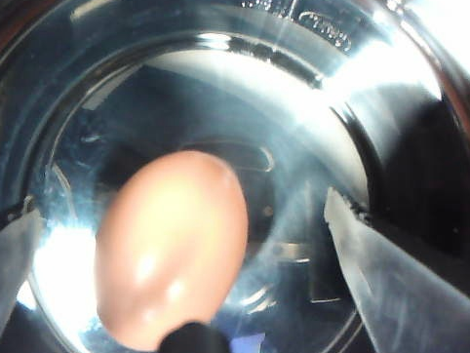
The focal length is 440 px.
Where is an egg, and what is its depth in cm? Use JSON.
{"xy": [171, 244], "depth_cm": 11.0}
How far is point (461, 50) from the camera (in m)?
0.130
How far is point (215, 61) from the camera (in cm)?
17.9
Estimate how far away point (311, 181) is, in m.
0.172
